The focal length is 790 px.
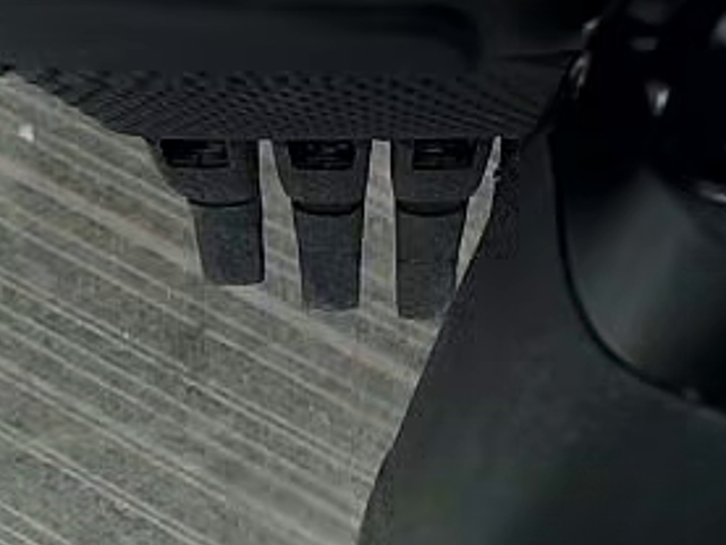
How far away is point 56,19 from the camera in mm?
62

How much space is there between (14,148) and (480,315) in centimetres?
67.0

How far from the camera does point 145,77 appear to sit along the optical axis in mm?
77

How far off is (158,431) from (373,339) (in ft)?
0.611

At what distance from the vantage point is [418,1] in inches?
2.21

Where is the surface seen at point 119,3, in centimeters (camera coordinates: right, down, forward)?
(-1.8, -2.0, 5.9)

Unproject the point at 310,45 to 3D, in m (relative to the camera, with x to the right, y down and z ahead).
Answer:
(-0.004, -0.018, 0.063)

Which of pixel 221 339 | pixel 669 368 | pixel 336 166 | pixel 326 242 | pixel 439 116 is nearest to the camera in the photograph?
pixel 669 368

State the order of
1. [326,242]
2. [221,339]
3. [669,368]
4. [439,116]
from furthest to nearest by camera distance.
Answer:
[221,339]
[326,242]
[439,116]
[669,368]

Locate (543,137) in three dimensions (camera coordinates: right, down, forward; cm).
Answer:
(1.4, -1.1, 6.1)

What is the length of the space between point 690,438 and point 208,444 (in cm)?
59.2

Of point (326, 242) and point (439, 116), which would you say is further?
point (326, 242)

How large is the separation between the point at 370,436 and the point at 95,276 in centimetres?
25.5

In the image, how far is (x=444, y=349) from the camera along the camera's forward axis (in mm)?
73

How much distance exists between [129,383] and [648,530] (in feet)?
2.006

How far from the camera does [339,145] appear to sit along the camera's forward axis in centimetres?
11.1

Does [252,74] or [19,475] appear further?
[19,475]

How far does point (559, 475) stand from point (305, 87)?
4.1 cm

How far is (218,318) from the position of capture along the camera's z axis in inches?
24.44

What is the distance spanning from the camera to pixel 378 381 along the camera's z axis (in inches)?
23.46

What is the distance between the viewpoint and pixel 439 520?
71 mm

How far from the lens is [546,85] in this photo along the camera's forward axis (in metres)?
0.068

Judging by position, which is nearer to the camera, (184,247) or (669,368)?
(669,368)
